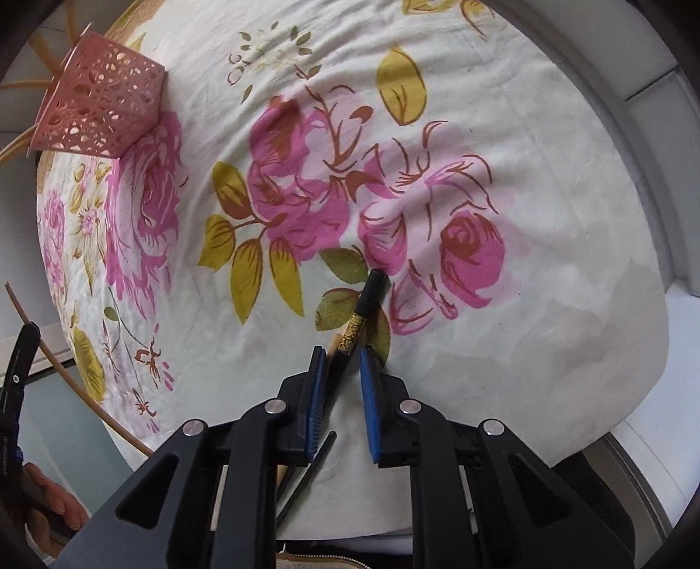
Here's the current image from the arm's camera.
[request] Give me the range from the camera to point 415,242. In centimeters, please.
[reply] I'd say 11.2 cm.
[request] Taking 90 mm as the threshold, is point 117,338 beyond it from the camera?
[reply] yes
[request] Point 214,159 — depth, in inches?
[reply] Somewhere near 5.1 in.
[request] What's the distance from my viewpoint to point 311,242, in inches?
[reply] Around 4.9 in.
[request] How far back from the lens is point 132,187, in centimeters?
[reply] Maybe 15.3 cm.
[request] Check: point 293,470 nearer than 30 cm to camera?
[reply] yes
